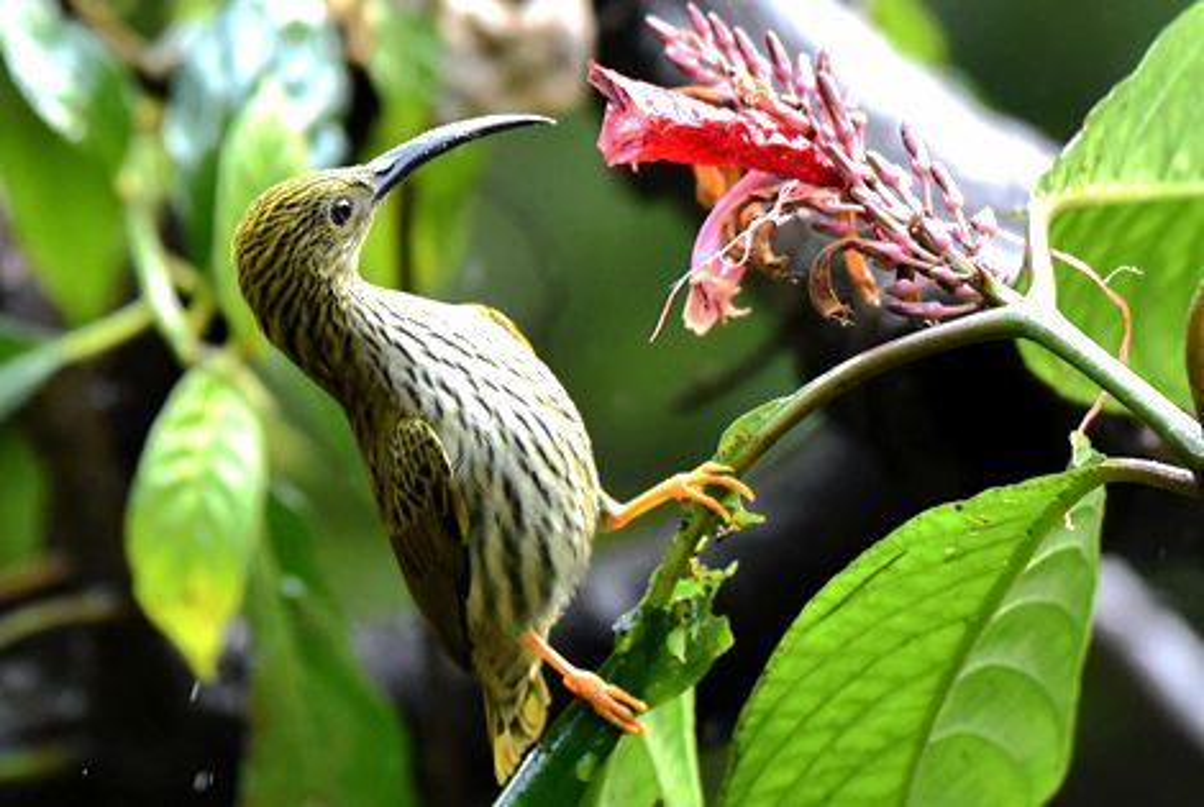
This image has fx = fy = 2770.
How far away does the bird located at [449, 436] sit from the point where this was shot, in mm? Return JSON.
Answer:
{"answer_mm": 582}
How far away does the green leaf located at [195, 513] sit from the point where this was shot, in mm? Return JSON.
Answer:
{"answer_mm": 753}
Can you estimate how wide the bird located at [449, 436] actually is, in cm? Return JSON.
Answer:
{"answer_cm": 4.3}
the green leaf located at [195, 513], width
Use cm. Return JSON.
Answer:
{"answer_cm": 3.6}
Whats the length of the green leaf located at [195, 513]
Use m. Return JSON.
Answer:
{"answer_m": 0.084}
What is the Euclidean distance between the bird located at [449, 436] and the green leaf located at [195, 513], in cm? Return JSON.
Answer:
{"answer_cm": 18.9}
